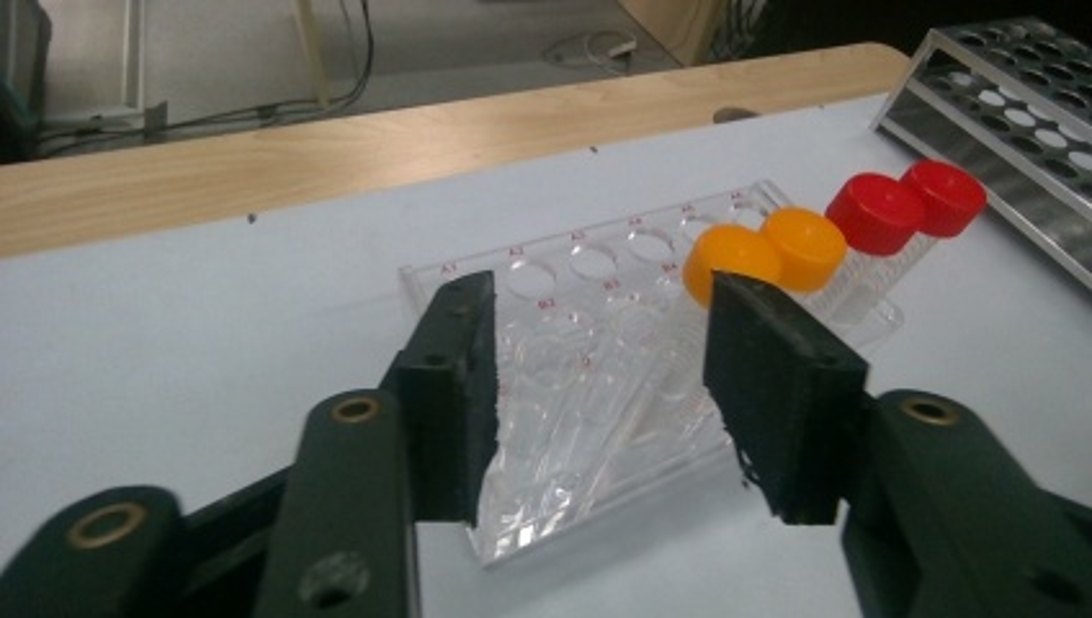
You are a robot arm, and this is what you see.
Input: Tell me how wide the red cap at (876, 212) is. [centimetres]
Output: 2.0 cm
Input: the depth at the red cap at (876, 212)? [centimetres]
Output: 13.7 cm
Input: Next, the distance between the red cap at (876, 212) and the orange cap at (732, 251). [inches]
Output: 1.6 in
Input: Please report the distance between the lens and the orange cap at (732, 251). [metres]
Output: 0.129 m
